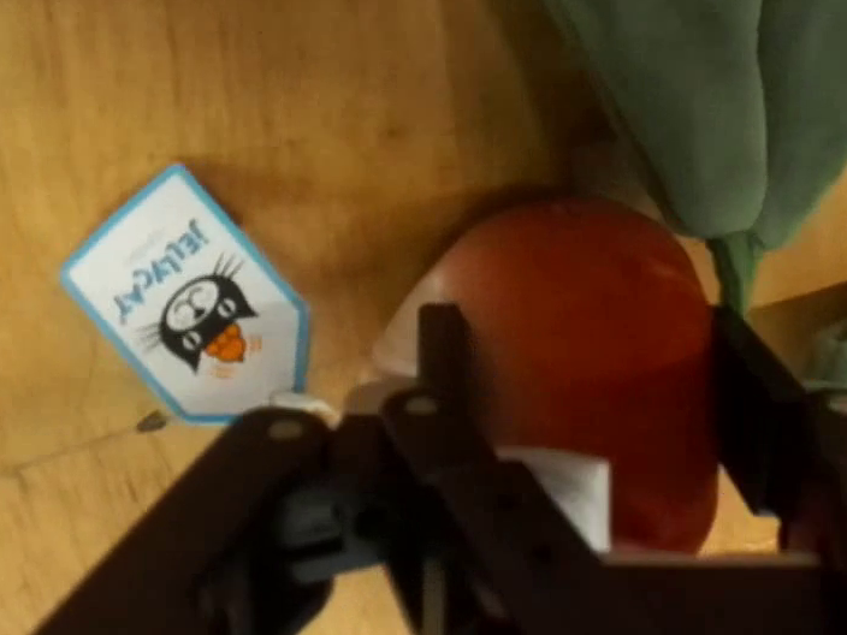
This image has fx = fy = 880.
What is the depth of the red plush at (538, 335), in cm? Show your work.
Actual size ≈ 5.9 cm
Endpoints: (429, 271), (714, 437)
Apparent size = √((714 − 429)² + (437 − 271)²) = 330 px
Depth = focal length × actual size / apparent size = 880 × 5.9 / 330 = 15.7 cm
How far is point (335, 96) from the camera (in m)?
0.176
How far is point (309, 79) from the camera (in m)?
0.173
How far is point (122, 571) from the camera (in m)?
0.091
